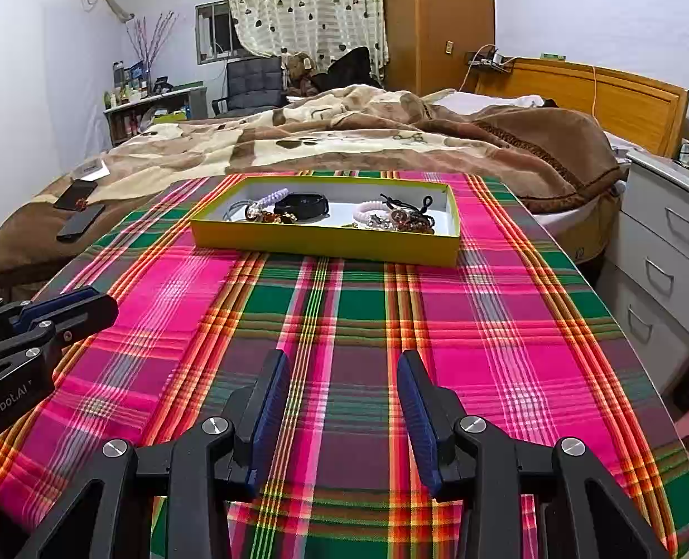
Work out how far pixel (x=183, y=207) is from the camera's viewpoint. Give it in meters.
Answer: 0.465 meters.
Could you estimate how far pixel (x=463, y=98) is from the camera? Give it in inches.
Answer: 62.1 inches.
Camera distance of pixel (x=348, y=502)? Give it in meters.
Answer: 0.142 meters.
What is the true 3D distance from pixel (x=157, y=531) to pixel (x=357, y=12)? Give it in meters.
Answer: 3.036 meters.
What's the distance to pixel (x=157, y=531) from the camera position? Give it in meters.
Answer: 0.116 meters.
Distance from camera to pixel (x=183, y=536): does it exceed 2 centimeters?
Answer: Yes.
